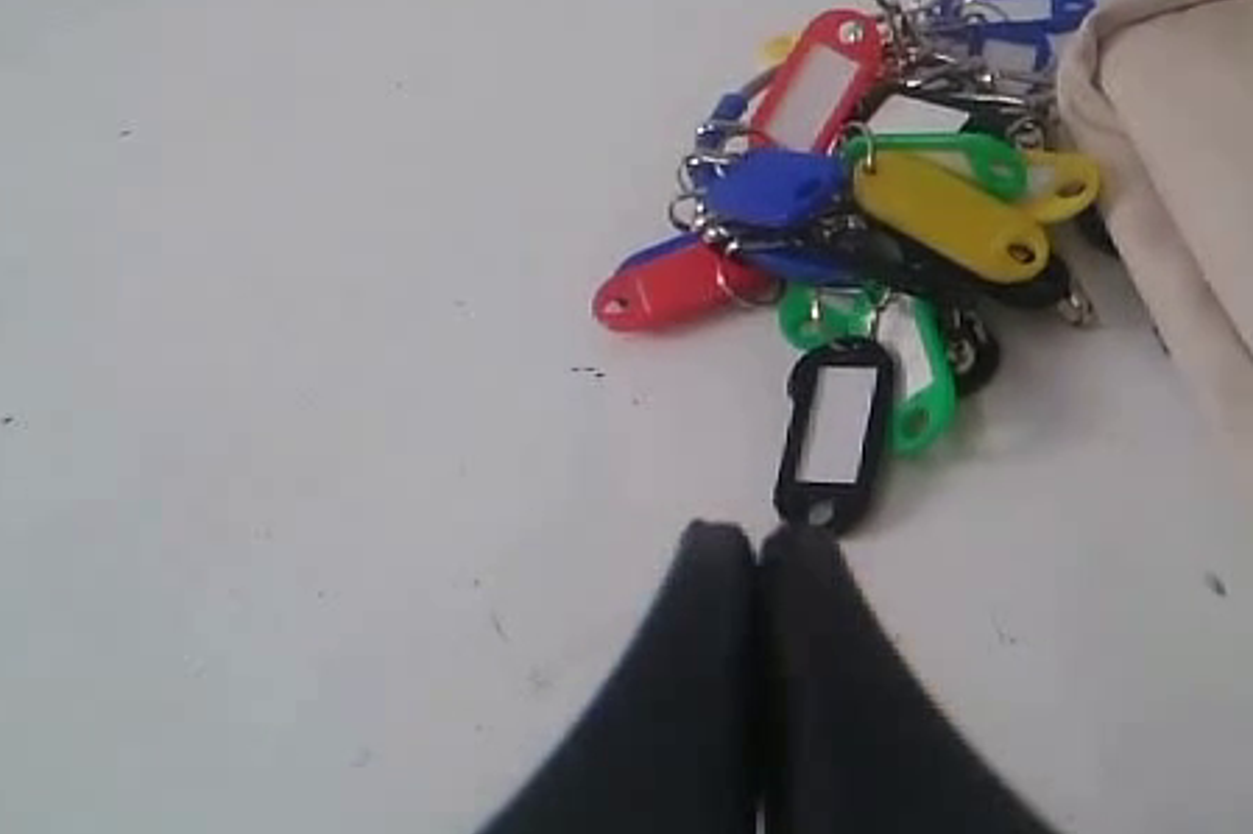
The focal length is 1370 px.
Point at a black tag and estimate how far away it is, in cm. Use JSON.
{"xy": [844, 383], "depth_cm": 28.5}
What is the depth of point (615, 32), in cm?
42.0
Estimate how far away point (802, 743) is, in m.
0.083
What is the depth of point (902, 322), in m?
0.287
